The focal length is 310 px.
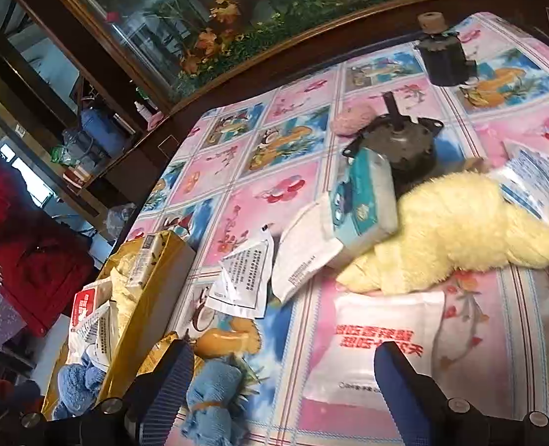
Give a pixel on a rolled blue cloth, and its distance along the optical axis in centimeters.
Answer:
(214, 398), 17.5 centimeters

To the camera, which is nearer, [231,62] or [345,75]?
[345,75]

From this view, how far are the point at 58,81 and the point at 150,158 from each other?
3.95 m

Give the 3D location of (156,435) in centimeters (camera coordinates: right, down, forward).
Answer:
(-3.6, 6.1, 6.8)

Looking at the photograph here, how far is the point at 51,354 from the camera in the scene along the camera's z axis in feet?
7.40

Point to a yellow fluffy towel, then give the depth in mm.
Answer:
(486, 229), 136 mm

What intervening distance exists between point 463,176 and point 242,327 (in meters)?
0.19

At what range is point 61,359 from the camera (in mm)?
310

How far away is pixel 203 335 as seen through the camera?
25.0 centimetres

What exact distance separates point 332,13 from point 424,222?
1218 mm

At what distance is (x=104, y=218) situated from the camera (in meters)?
2.10

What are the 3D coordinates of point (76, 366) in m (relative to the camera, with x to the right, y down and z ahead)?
(-0.229, 0.154, 0.264)

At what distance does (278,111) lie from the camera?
1.681ft

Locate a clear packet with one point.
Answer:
[531,179]

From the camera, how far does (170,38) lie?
1.22 metres

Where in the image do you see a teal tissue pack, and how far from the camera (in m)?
(365,204), 0.162 m

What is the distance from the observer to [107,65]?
4.463 feet

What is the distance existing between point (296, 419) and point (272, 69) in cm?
129.7

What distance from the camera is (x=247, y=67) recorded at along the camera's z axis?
119.8 cm

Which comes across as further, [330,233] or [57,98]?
[57,98]

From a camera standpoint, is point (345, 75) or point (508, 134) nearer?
point (508, 134)
